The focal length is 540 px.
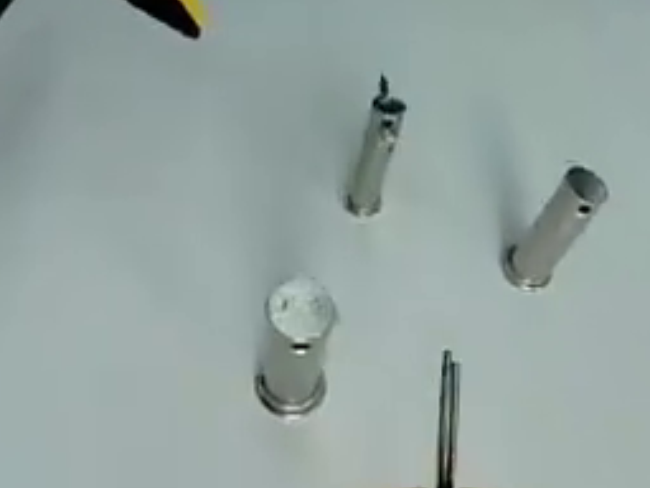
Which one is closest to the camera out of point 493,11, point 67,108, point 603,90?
point 67,108

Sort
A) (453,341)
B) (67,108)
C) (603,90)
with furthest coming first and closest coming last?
(603,90) > (67,108) > (453,341)

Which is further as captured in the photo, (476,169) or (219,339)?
(476,169)

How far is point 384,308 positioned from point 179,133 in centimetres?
14.1

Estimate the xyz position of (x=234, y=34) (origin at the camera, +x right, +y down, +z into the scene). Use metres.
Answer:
(-0.061, -0.134, 0.325)

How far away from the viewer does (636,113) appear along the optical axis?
0.339 meters

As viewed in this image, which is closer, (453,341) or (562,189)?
(562,189)

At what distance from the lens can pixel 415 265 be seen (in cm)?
24.1

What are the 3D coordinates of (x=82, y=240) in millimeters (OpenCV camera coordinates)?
(-112, -2, 229)

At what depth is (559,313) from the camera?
0.234 meters

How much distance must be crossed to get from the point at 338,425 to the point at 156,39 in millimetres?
258

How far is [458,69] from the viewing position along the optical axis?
33.1 centimetres

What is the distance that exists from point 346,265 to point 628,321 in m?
0.144

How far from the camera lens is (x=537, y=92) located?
13.00 inches

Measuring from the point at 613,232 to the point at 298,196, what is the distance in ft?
0.569

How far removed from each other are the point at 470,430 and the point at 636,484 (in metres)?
0.082

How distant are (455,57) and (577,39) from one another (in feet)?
0.443

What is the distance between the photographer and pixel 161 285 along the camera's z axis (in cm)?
22.1

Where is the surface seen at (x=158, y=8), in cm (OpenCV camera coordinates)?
(-6.8, -9.1, 19.0)

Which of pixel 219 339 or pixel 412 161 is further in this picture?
pixel 412 161

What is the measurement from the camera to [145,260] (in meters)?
0.227

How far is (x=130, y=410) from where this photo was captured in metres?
0.190

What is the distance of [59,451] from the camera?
17.7 centimetres
